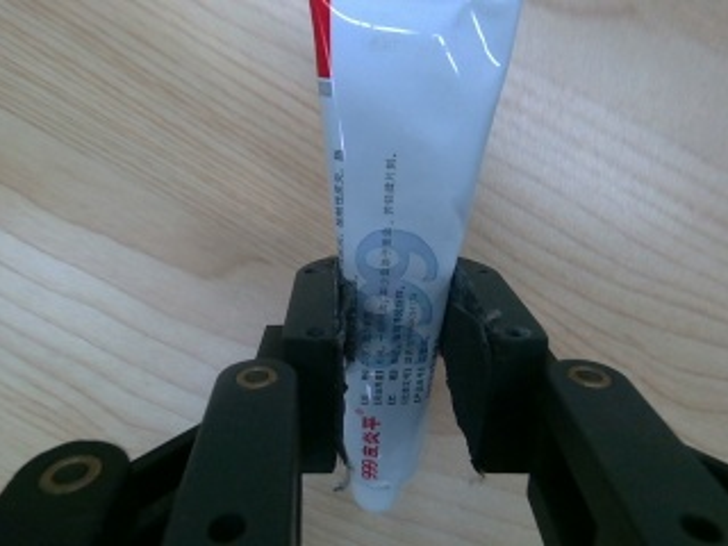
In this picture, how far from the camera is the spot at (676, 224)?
0.126 m
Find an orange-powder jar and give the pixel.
no orange-powder jar in this image
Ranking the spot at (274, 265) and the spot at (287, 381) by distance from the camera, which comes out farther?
the spot at (274, 265)
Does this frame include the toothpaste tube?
yes
